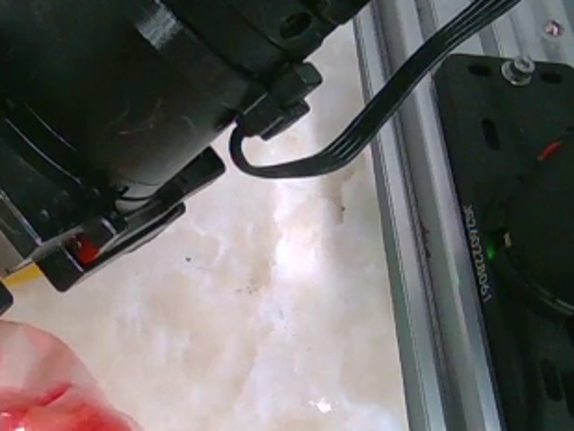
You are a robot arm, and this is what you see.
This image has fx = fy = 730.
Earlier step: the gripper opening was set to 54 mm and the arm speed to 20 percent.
**Question:** Where along the depth axis is the surface at [567, 333], counting from the camera? Answer in a sentence.
**Answer:** The surface at [567, 333] appears at a camera distance of 29.2 cm.

**Question:** Next: the surface at [242, 28] or the metal rail at [415, 326], which is closer to the camera? Answer in a sentence.
**Answer:** Between the surface at [242, 28] and the metal rail at [415, 326], the one that comes first in depth is the surface at [242, 28].

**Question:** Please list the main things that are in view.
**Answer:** Black robot parts, cable, metal rail, pale surface, red-and-pink object

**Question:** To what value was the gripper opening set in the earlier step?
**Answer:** The gripper opening was set to 54 mm.

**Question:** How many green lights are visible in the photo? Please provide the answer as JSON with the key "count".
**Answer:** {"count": 1}

**Question:** How far do you reckon the surface at [125, 222] is from the surface at [23, 194]? Answer in a sentence.
**Answer:** A string stretched from the surface at [125, 222] to the surface at [23, 194] would measure 2.8 cm.

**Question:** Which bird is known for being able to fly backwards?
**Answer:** The hummingbird

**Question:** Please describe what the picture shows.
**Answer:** The picture shows black robotic equipment with a dark cable above a pale, marbled surface, beside a silver metal rail, with a red-and-pink object in the lower left corner.

**Question:** Could you work out the distance between the surface at [314, 147] and the metal rail at [415, 326]? Answer in a sentence.
**Answer:** The 3D distance between the surface at [314, 147] and the metal rail at [415, 326] comes to 8.5 cm.

